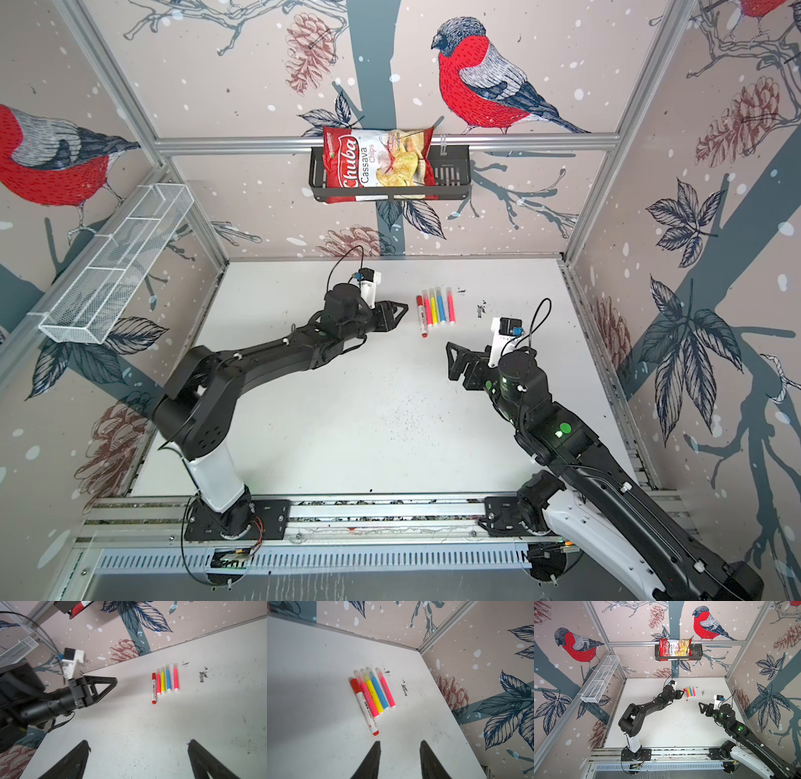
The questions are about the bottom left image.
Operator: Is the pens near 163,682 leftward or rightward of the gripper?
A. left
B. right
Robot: B
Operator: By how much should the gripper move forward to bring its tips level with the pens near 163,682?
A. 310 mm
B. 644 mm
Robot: A
